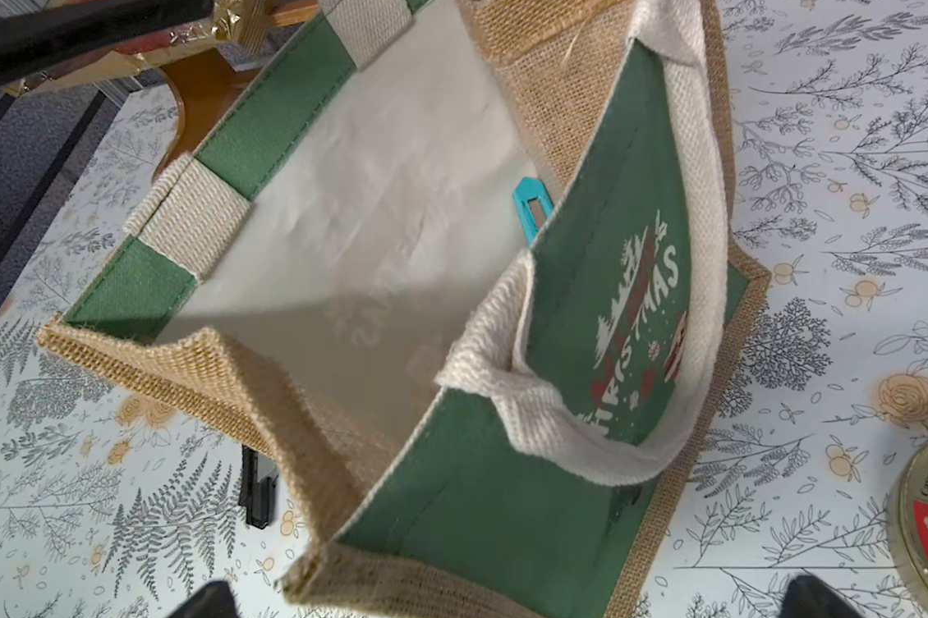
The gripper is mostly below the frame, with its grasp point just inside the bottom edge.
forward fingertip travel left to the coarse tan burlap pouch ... 0.04 m
